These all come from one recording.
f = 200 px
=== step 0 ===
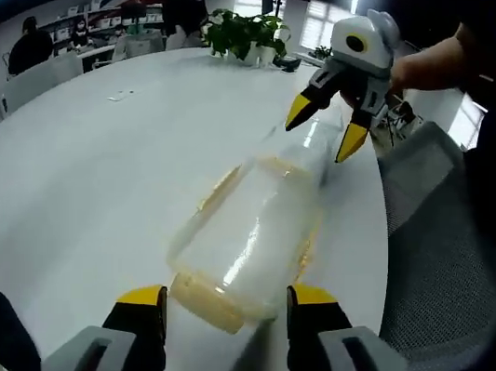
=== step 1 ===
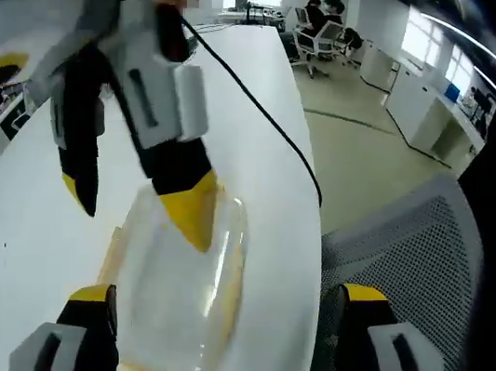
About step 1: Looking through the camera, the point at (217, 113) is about 37 cm away.
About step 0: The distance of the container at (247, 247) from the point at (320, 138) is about 28 cm.
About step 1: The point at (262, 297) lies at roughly 19 cm from the camera.
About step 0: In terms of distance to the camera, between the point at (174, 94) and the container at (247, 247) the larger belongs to the point at (174, 94).
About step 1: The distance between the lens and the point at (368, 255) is 18 cm.
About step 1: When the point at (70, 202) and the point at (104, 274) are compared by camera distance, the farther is the point at (70, 202).
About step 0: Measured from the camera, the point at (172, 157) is 24 cm away.
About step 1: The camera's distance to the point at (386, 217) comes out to 16 cm.
